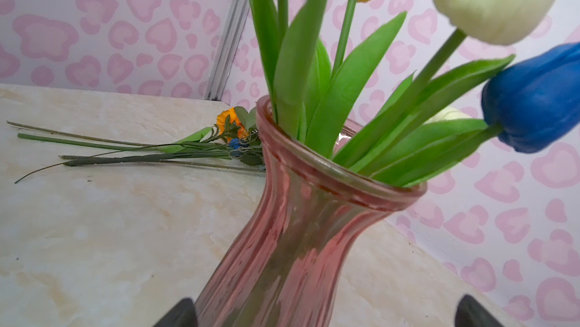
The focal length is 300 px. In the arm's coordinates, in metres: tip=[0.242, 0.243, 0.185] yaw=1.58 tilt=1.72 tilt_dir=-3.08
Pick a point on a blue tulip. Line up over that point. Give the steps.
Blue tulip: at (544, 93)
Going straight down, the gripper lands: below the picture
Error right in the picture ≈ 0.051 m
Error up in the picture ≈ 0.031 m
Picture right, in the arm's axes = (cos(yaw), sin(yaw)) = (cos(1.58), sin(1.58)) = (-0.009, 1.000)
Picture up, in the arm's axes = (-sin(yaw), cos(yaw)) = (-1.000, -0.009)
Move = error right · picture right + error up · picture up = 0.051 · (-0.009, 1.000) + 0.031 · (-1.000, -0.009) = (-0.031, 0.051) m
Target = tip + move = (0.242, 0.243) + (-0.031, 0.051) = (0.211, 0.294) m
Distance to move = √((-0.031)² + 0.051²) = 0.060 m
Lined up before moving (within 0.02 m)? 0.060 ≥ 0.02, so no
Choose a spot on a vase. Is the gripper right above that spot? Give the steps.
Vase: at (263, 304)
Going straight down, the gripper lands: below the picture
Error right in the picture ≈ -0.011 m
Error up in the picture ≈ 0.050 m
Picture right, in the arm's axes = (cos(yaw), sin(yaw)) = (cos(1.58), sin(1.58)) = (-0.009, 1.000)
Picture up, in the arm's axes = (-sin(yaw), cos(yaw)) = (-1.000, -0.009)
Move = error right · picture right + error up · picture up = -0.011 · (-0.009, 1.000) + 0.050 · (-1.000, -0.009) = (-0.050, -0.011) m
Target = tip + move = (0.242, 0.243) + (-0.050, -0.011) = (0.192, 0.232) m
Distance to move = √((-0.050)² + (-0.011)²) = 0.051 m
Lined up (within 0.02 m)? 0.051 ≥ 0.02, so no
